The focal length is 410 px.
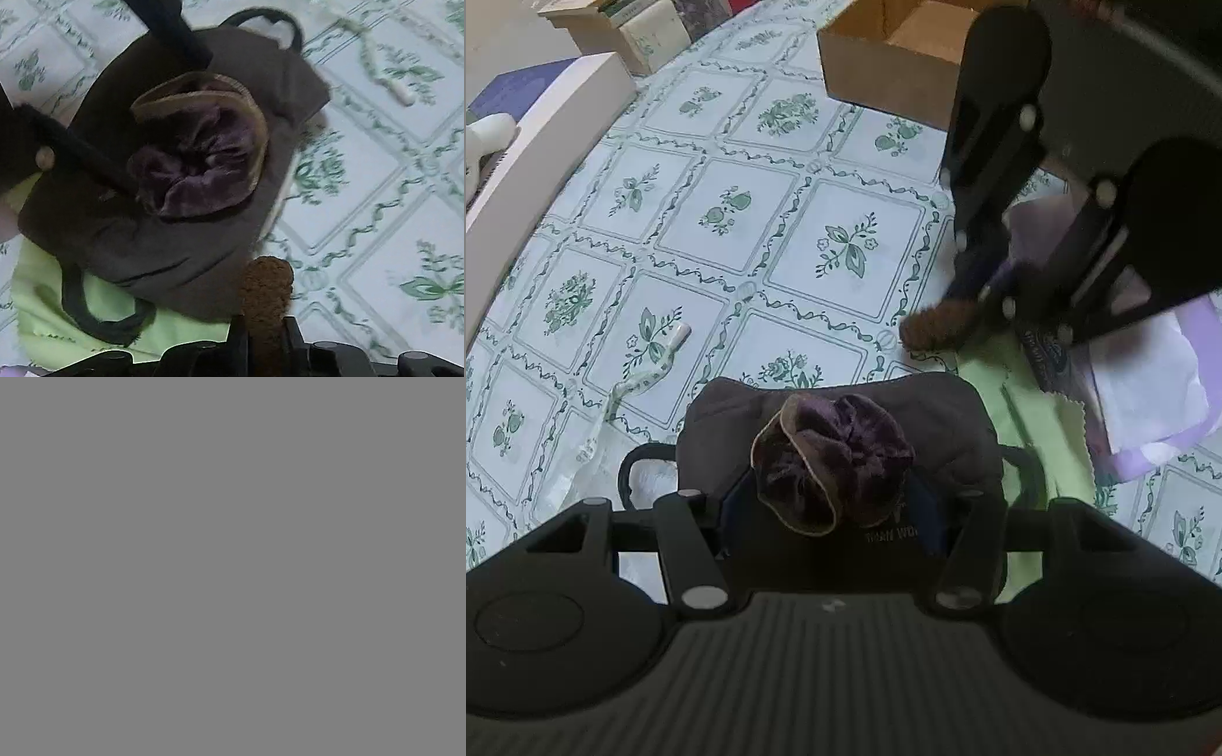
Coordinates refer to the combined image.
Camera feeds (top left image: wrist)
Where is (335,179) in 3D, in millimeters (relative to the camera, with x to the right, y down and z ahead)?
(52, -5, 204)

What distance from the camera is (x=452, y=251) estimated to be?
0.581 feet

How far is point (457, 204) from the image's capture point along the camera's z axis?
187 mm

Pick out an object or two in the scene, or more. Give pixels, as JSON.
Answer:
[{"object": "brown fuzzy hair ring", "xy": [267, 314]}]

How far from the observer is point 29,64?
27.9 centimetres

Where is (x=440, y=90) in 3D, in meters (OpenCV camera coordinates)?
(0.121, -0.060, 0.218)

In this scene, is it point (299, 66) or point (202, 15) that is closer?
point (299, 66)

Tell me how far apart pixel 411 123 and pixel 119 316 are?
0.180 m

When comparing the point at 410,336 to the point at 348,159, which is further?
the point at 348,159

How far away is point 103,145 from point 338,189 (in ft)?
0.383

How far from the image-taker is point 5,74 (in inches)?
11.02

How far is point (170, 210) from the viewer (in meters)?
0.167

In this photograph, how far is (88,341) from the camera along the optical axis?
16.1cm

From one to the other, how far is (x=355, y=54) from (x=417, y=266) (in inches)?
5.27

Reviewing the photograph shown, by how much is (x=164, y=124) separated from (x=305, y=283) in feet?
0.309

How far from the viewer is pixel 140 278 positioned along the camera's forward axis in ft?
0.492

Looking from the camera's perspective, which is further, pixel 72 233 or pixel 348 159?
pixel 348 159

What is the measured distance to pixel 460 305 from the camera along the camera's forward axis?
165mm
